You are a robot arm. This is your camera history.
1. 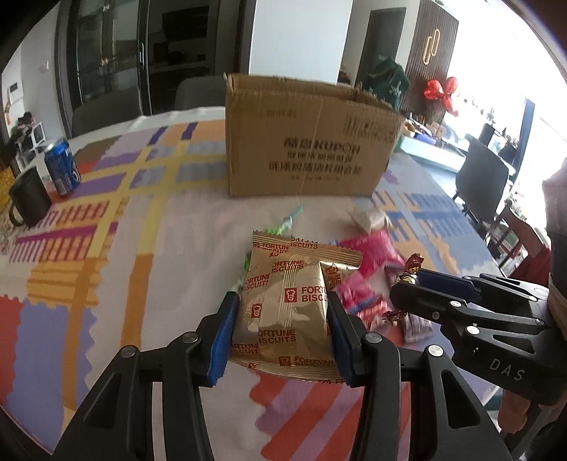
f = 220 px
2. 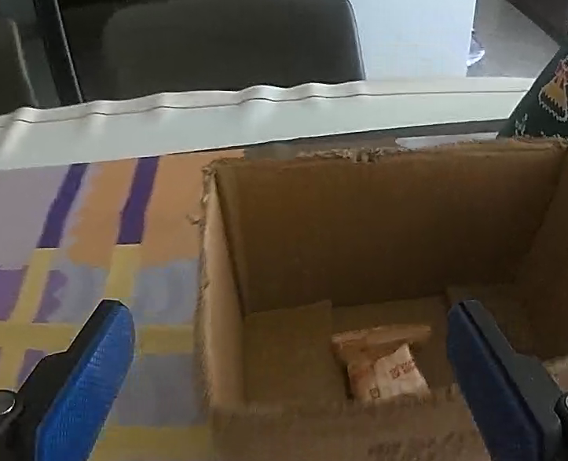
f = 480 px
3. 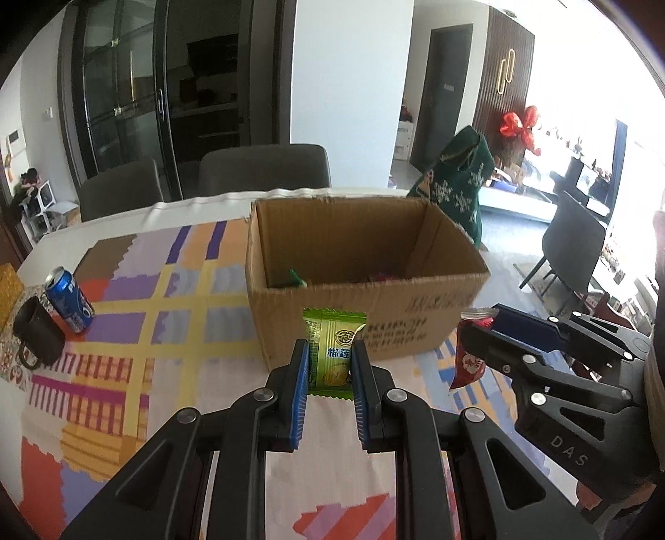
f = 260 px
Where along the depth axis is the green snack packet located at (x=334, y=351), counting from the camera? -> 11.2 cm.
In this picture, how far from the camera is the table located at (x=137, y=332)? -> 30.1 cm.
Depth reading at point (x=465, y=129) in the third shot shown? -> 36.7 cm.
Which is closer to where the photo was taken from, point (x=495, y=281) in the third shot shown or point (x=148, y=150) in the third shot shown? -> Point (x=495, y=281) in the third shot shown.
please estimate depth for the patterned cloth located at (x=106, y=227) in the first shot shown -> 23.4 cm.
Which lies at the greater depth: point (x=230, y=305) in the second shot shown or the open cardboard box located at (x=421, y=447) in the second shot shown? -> Point (x=230, y=305) in the second shot shown.
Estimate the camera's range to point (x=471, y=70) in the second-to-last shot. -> 216.9 cm.
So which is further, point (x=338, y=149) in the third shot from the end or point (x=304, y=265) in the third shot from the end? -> Point (x=338, y=149) in the third shot from the end.
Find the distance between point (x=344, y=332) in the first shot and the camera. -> 8.2 cm.
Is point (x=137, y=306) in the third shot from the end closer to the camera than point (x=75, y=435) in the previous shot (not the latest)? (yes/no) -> No.
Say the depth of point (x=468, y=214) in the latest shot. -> 39.0 cm.
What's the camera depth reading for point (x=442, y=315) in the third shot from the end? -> 9.4 cm.
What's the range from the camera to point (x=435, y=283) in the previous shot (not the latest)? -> 35.2 cm.
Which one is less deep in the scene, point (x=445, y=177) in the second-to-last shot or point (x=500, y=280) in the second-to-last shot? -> Point (x=445, y=177) in the second-to-last shot.
